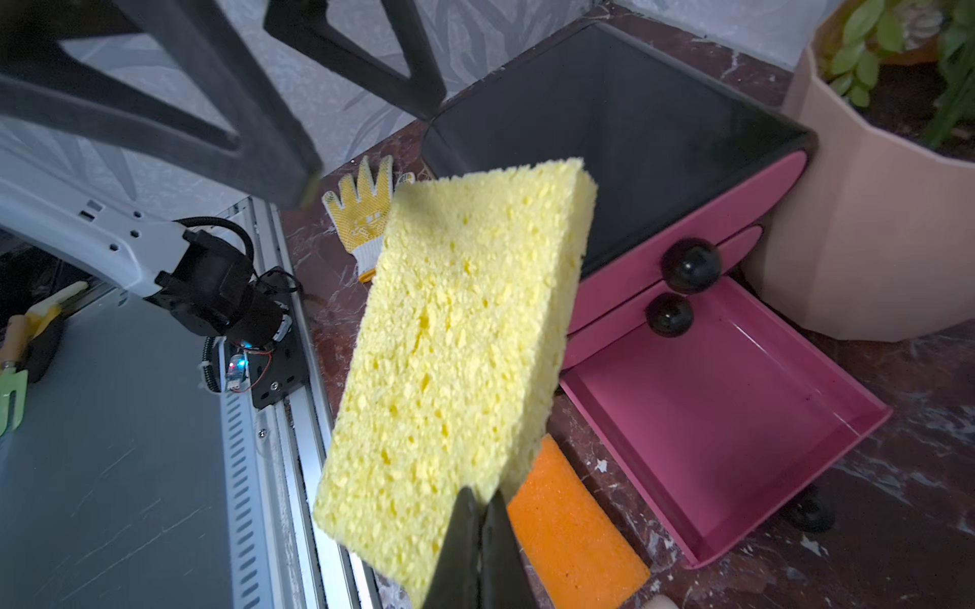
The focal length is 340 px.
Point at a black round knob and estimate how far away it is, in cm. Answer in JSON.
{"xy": [692, 259], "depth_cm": 19.0}
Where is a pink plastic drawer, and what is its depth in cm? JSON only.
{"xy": [722, 413], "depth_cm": 28.3}
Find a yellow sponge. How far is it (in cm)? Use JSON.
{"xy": [452, 381], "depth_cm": 10.0}
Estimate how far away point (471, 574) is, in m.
0.07
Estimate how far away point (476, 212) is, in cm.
11.0
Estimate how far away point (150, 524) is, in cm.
38.1
